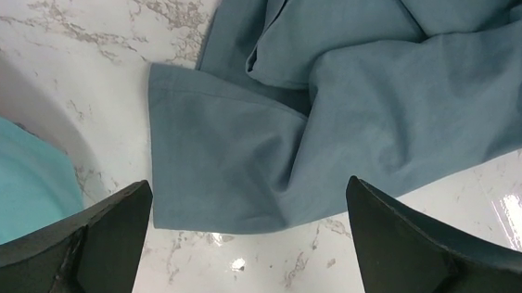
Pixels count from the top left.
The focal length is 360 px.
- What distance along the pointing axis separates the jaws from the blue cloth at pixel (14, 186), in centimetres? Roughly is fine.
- 5 cm
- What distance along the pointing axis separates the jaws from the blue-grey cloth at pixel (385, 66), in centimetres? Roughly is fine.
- 15 cm
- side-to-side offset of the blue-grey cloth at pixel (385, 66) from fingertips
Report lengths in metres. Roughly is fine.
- right 0.11 m
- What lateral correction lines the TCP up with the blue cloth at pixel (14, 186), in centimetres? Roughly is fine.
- left 15 cm
